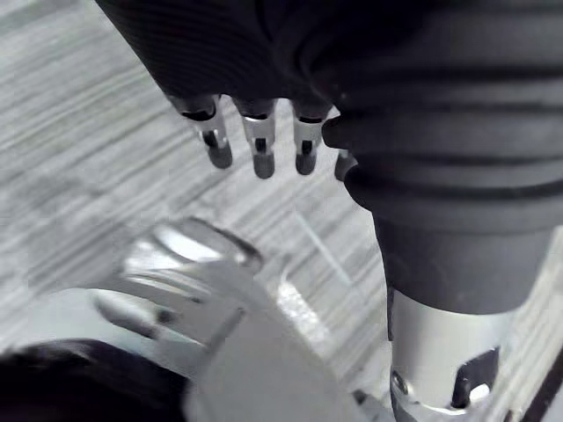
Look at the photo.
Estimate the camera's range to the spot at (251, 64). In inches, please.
2.6 inches
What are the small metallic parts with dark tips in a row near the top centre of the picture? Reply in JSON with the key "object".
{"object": "robot fingers"}
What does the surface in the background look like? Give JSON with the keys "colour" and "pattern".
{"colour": "grey", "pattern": "streaky, like wood grain"}
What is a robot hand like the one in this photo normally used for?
It is normally used for gripping and handling objects.
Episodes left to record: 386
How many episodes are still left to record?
There are 386 episodes left to record.
